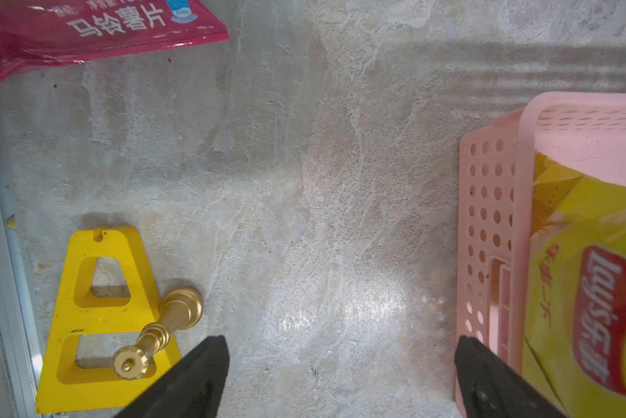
To grasp the brass knob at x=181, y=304, the jaws have to slide left.
The z-distance from the camera to the brass knob is 19.2 centimetres.
The sideways correction needed to align the end effector with the magenta bag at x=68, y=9 is 13.5 centimetres left.
In end-effector coordinates, the vertical delta from the gripper's pointing axis to the magenta bag is 10.9 centimetres up.
